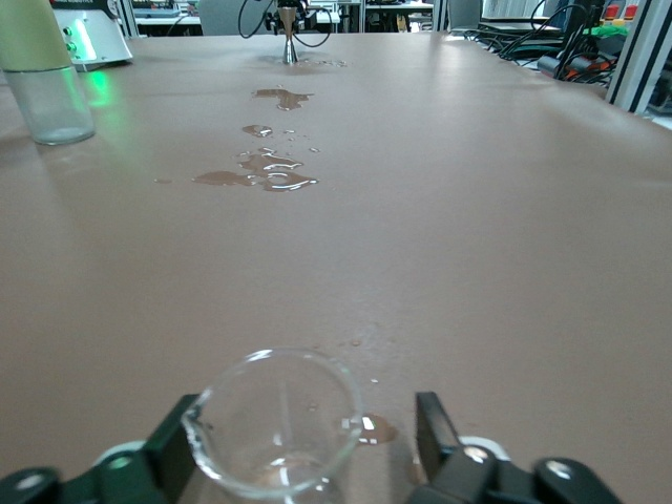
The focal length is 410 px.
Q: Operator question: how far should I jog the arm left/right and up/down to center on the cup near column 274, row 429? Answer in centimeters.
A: left by 1.5 and down by 1.3
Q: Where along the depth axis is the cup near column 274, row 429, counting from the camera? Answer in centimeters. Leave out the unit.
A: 16.6
